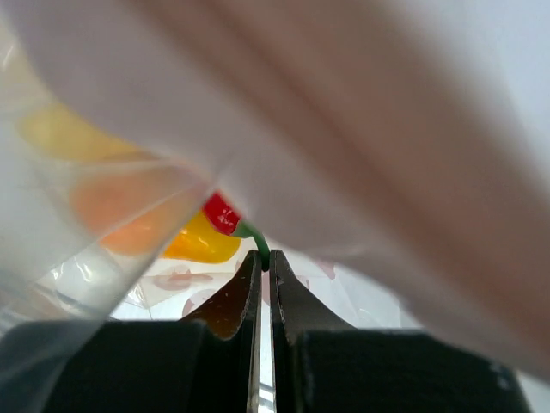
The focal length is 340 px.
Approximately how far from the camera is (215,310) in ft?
0.29

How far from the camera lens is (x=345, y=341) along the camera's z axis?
0.127 feet

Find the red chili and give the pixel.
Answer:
(221, 212)

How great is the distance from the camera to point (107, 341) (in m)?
0.04

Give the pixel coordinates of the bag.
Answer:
(78, 293)

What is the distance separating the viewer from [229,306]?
0.300 ft

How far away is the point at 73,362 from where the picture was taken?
3.8cm

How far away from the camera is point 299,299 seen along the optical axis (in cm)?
9.9
